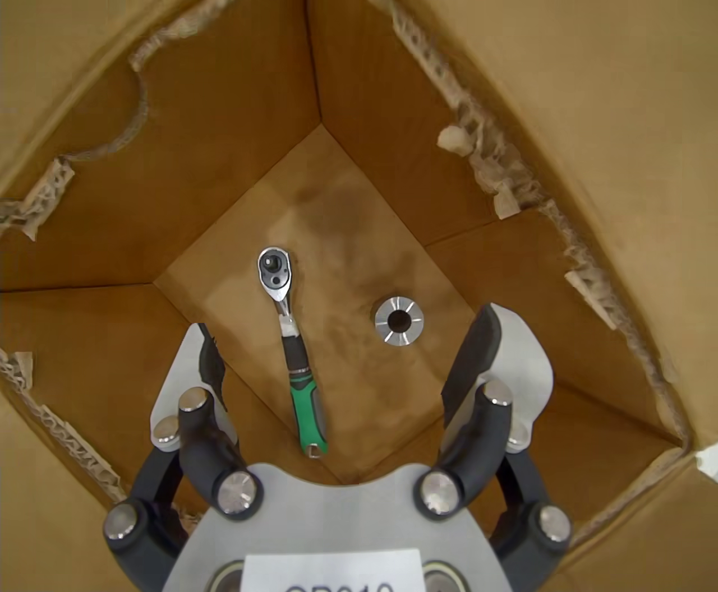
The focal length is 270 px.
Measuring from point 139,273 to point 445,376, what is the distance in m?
0.291

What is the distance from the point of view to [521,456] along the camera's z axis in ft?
0.246

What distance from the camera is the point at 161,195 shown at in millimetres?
167

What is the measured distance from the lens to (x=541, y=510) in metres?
0.063

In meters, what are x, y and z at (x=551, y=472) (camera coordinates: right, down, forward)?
(0.122, 0.108, 0.157)

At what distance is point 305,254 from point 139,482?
20.3 centimetres

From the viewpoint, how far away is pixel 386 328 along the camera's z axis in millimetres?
221

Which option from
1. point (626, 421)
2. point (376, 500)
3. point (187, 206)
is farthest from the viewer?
point (187, 206)

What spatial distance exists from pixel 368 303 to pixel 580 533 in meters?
0.202

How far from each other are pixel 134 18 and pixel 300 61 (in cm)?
9.1

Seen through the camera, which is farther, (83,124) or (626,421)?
(626,421)

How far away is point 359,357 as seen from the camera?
10.38 inches

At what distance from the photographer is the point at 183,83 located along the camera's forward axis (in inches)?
4.54

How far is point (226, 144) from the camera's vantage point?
17.0 centimetres

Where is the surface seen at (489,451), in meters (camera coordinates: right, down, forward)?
(0.033, 0.038, 0.064)

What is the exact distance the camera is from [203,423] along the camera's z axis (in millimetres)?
74

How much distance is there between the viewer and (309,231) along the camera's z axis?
0.250m

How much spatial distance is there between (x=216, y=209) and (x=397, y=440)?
0.912ft

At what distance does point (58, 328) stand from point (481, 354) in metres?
0.223

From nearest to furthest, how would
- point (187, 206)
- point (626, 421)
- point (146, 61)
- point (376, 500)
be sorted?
1. point (376, 500)
2. point (146, 61)
3. point (626, 421)
4. point (187, 206)

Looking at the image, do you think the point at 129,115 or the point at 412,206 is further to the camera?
the point at 412,206

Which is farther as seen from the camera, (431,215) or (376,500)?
(431,215)

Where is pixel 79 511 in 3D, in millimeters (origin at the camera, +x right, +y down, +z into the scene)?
(-126, 100, 113)
